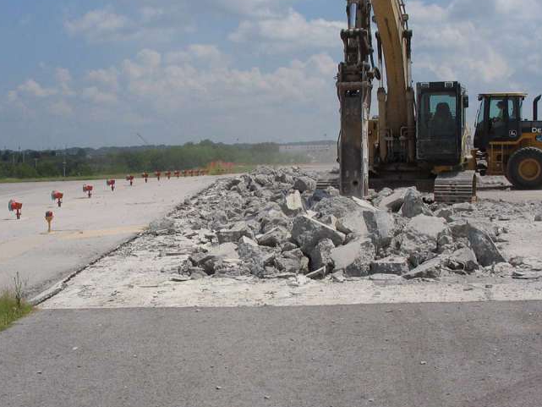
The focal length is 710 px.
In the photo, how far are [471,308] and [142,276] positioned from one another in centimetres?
501

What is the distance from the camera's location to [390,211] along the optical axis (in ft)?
47.0

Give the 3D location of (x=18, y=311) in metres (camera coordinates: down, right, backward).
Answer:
(1.31, -3.07, -8.53)

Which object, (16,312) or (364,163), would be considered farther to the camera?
(364,163)

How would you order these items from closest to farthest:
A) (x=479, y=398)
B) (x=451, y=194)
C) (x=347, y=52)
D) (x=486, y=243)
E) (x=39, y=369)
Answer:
(x=479, y=398) < (x=39, y=369) < (x=486, y=243) < (x=347, y=52) < (x=451, y=194)

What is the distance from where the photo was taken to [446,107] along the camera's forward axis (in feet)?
64.7

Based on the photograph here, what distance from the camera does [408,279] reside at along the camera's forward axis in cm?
983

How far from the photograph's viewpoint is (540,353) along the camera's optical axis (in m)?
6.49

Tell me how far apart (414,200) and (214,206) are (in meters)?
7.94

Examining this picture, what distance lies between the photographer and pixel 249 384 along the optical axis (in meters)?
5.92

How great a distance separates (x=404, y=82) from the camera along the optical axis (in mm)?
19875

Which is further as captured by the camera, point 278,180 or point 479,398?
point 278,180

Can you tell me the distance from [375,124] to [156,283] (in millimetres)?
12989

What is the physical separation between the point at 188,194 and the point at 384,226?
16.3 metres

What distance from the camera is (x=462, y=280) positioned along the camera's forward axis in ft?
31.9

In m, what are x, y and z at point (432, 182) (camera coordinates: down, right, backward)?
(-0.61, 4.65, -20.63)

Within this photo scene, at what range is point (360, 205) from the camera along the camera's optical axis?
13105mm

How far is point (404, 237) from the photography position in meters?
11.0

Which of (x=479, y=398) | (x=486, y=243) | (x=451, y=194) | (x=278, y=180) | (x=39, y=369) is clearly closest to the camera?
(x=479, y=398)

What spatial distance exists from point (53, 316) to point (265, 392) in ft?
12.3

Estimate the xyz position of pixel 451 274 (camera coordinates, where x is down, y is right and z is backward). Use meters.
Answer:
(1.00, 2.53, -10.02)

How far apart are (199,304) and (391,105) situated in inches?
506

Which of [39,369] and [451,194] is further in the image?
[451,194]
